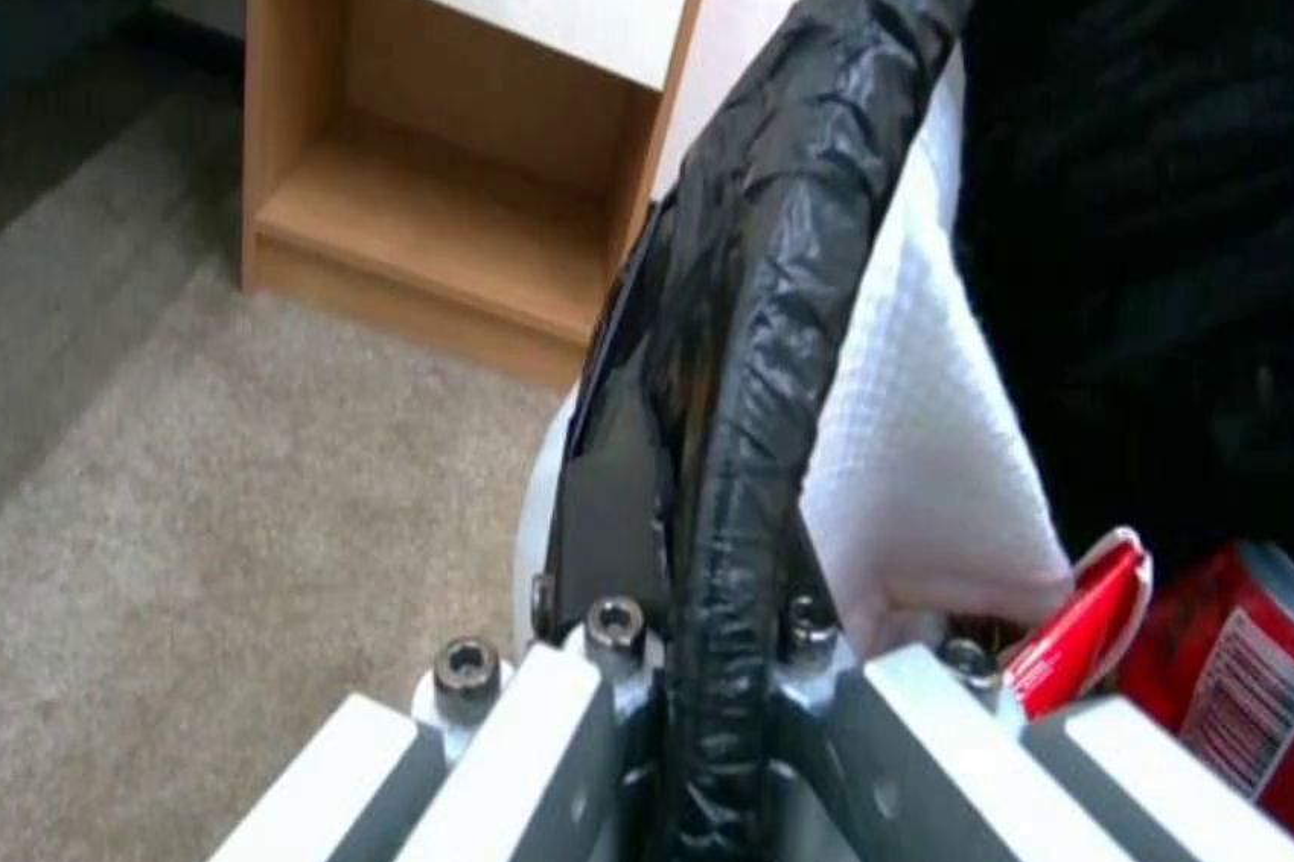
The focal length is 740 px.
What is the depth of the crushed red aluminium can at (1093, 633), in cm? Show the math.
True size: about 1.5 cm
Opposite edges: (1060, 609), (1121, 654)
Size in the image = sqrt((1121 - 1060)^2 + (654 - 609)^2) = 76 px
Depth = focal length * true size / size in the image = 740 * 1.5 / 76 = 14.6 cm
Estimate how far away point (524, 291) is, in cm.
79.9
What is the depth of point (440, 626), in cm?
58.2
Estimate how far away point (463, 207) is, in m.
0.88
